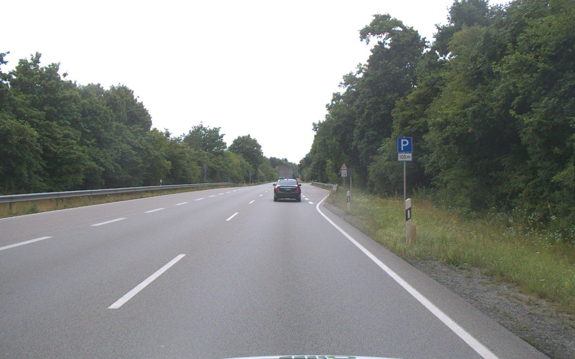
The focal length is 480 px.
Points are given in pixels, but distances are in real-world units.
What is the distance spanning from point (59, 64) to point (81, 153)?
299 inches

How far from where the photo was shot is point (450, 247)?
9975 millimetres

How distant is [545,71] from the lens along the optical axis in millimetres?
15636

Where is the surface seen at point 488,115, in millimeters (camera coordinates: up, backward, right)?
(2282, -18922, 7666)

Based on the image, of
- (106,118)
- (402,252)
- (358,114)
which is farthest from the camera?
(358,114)

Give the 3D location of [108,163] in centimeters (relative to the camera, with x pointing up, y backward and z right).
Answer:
(91, -3562, -1354)

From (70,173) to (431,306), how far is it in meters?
30.5

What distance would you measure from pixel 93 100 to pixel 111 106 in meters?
6.60

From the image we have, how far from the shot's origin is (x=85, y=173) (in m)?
32.7

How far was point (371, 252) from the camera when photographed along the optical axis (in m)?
10.1

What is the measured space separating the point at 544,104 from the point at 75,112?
30128mm

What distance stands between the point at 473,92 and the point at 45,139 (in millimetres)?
24489

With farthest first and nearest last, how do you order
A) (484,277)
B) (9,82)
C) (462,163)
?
(9,82), (462,163), (484,277)

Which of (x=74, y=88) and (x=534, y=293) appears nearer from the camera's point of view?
(x=534, y=293)

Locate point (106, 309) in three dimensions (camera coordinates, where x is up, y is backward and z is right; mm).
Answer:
(-1471, -5616, -2153)

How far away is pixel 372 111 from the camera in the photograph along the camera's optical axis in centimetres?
4657

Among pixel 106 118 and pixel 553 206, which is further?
pixel 106 118

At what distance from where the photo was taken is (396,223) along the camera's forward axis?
1529 centimetres

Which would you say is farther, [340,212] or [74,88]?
[74,88]

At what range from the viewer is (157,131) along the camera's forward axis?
52.1 m

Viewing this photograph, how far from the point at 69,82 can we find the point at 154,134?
15.3 m

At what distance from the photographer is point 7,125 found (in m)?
26.0

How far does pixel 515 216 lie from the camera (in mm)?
16426
